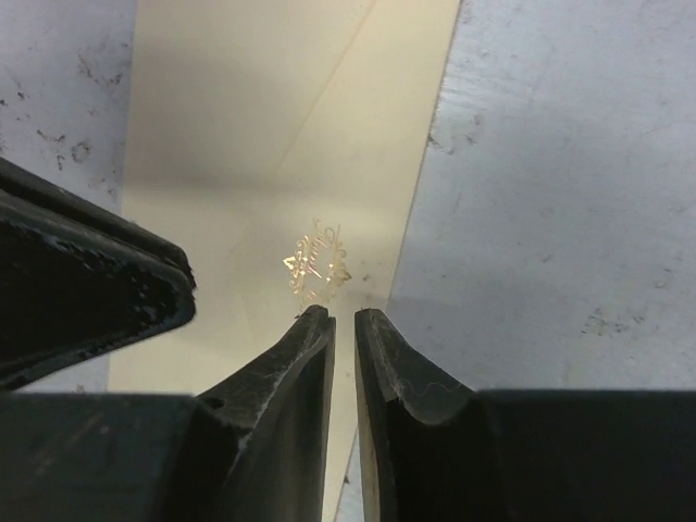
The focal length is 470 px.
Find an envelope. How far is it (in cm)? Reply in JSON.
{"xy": [286, 86], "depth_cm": 16.3}
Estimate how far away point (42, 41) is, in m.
0.176
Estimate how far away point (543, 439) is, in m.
0.031
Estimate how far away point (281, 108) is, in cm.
16.5
